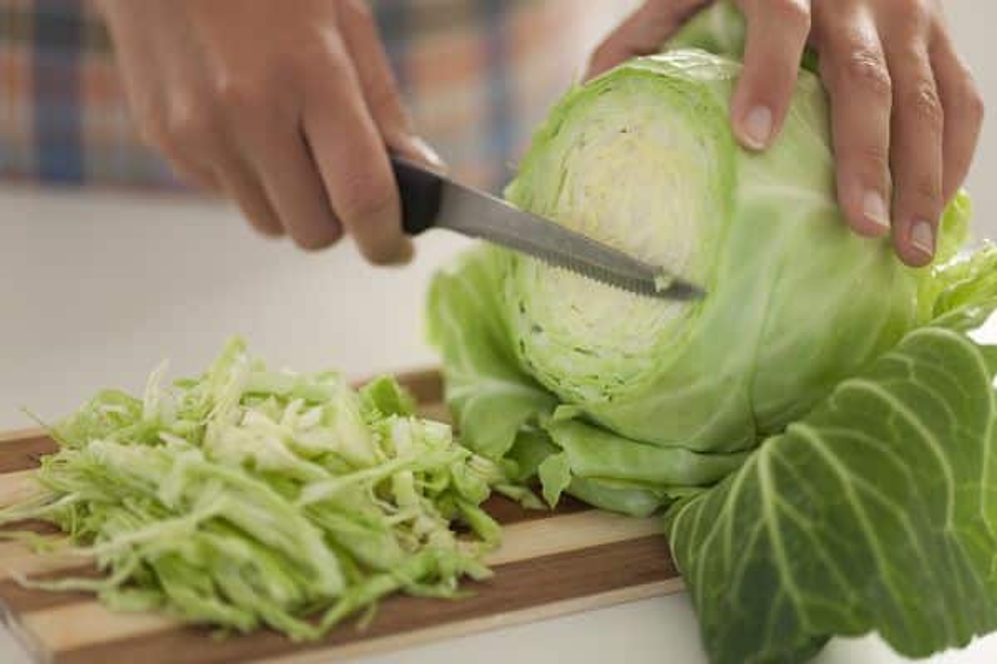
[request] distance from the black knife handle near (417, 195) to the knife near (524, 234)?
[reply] about 0.049m
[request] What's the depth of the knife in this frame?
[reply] about 0.757m
